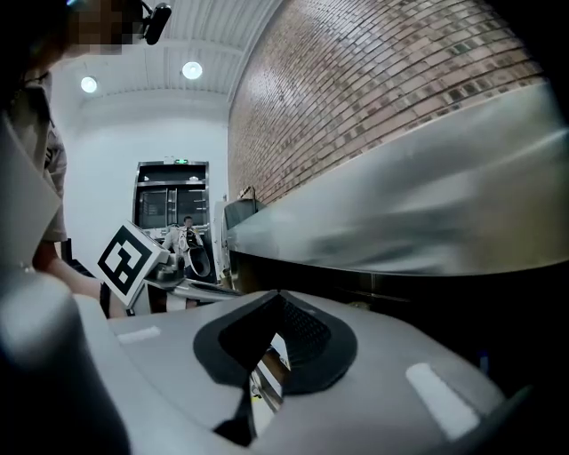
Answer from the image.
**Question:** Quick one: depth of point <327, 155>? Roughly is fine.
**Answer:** about 0.68 metres

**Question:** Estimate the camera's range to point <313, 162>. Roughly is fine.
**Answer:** about 0.79 metres

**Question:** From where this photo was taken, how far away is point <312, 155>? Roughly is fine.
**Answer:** about 0.78 metres

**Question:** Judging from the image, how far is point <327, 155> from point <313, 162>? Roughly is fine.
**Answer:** about 0.12 metres

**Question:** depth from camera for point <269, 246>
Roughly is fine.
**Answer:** about 0.20 metres

